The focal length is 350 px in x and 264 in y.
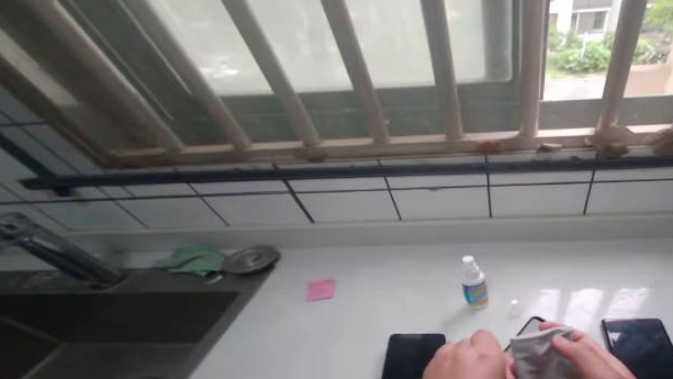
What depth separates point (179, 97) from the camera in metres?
0.60

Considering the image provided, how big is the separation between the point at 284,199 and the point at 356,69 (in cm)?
28.4

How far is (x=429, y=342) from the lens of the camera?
37.6 cm

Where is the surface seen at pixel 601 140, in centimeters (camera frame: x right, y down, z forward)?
(32.6, -9.7, 39.9)

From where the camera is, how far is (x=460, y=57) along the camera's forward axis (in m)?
0.59

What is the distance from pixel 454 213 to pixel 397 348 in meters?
0.28

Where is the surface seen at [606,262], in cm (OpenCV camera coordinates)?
(39.0, 13.2, 42.2)

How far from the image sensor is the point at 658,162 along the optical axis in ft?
1.25

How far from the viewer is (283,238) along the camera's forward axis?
690 mm

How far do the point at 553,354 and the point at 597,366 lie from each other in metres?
0.06

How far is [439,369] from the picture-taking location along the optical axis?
26.3cm

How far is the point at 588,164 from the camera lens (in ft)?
1.38

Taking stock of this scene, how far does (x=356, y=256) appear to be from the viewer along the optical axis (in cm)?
63.1

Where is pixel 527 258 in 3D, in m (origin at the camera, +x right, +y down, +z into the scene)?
(0.282, 0.132, 0.484)

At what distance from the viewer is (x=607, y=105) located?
1.271 ft
